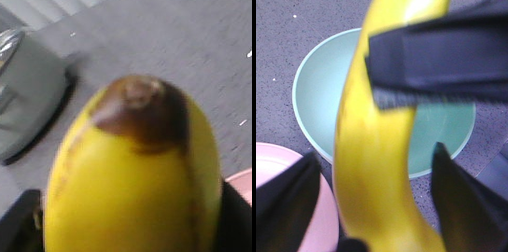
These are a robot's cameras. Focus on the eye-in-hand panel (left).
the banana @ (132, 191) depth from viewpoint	83 mm.
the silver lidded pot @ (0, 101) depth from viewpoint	780 mm.
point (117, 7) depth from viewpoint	991 mm.
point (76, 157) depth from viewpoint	87 mm.
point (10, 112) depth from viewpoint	797 mm.
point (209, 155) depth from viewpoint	93 mm.
